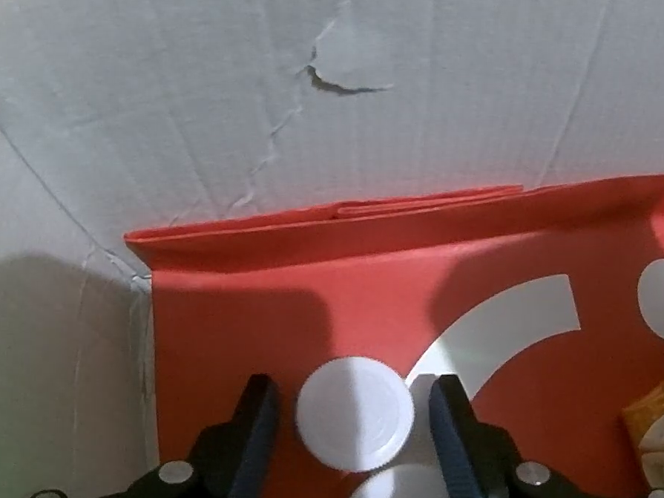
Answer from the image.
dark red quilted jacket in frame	no
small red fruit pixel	no small red fruit visible
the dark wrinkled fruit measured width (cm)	can't see any dark wrinkled fruit
